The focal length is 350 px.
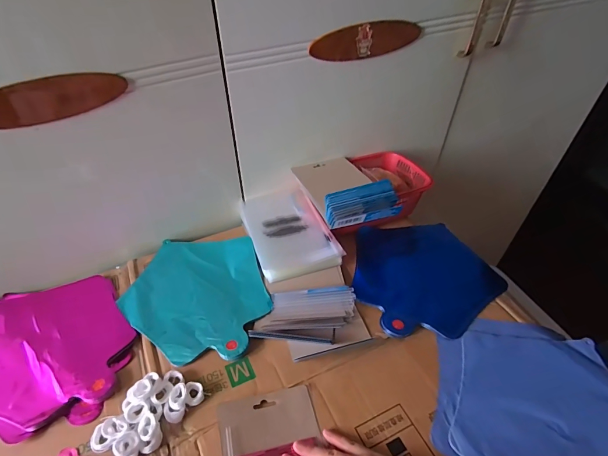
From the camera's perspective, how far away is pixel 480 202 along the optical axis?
1.443 metres

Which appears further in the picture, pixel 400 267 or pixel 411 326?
pixel 400 267

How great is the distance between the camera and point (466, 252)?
0.637m

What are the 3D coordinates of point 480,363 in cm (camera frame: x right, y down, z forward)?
(23.2, 18.1, 46.8)

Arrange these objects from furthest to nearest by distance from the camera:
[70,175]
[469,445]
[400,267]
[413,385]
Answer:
[400,267] > [70,175] > [413,385] > [469,445]

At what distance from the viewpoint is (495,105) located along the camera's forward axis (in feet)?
4.038

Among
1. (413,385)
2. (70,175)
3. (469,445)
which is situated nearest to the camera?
(469,445)

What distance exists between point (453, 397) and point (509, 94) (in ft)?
3.515

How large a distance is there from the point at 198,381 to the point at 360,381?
8.32 inches

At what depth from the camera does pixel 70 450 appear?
1.254 ft

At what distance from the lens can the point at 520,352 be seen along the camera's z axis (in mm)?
485

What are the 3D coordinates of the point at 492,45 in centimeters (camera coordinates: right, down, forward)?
(34.8, -33.5, 70.9)

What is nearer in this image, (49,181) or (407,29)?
(49,181)

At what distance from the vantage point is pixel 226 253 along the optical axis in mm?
611

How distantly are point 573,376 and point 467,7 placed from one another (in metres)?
0.611

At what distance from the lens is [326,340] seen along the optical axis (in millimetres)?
482

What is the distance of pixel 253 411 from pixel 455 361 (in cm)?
27.4

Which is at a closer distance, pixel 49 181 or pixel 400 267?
pixel 49 181

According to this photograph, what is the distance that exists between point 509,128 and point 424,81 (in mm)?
648

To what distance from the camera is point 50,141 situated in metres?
0.533

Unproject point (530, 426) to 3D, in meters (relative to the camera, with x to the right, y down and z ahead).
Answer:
(0.268, 0.237, 0.418)

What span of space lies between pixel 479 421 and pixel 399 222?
367mm

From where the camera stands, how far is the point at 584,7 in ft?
3.362
